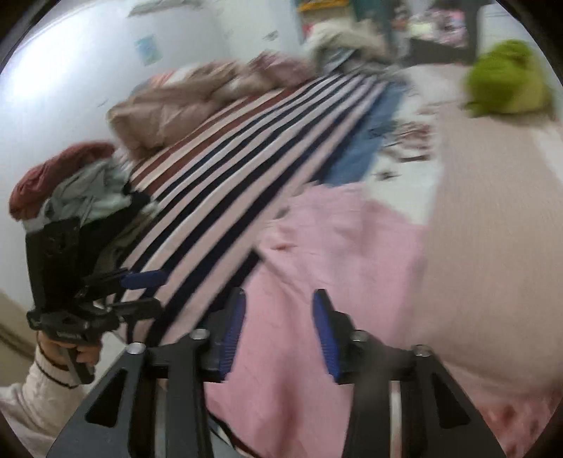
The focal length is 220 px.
[request] Compute the depth of pixel 273,151 in camera coordinates.
A. 85 cm B. 14 cm C. 47 cm D. 25 cm
[reply] C
[request] Which one is farther, camera-wise: pixel 214,379 or pixel 312,84?
A. pixel 214,379 B. pixel 312,84
[reply] B
[request] Tell me how far into the scene pixel 181,311 sits, measured from the camera.
A. 49 cm B. 25 cm C. 7 cm D. 13 cm
[reply] B
[request] Depth estimate for pixel 235,382, please.
A. 18 cm B. 35 cm
[reply] A
[request] Please tell me the depth of pixel 256,350 as seen from the camera.
A. 19 cm B. 33 cm
[reply] A
[request] Between pixel 256,350 and pixel 214,379, what's the distance?
A. 20 cm B. 14 cm C. 10 cm
[reply] B
[request] need distance pixel 181,311 to pixel 312,84
A. 176 cm B. 107 cm C. 65 cm
[reply] B
[request] Pixel 333,410 to pixel 273,151, how far?
A. 27 cm B. 8 cm C. 15 cm D. 48 cm
[reply] D
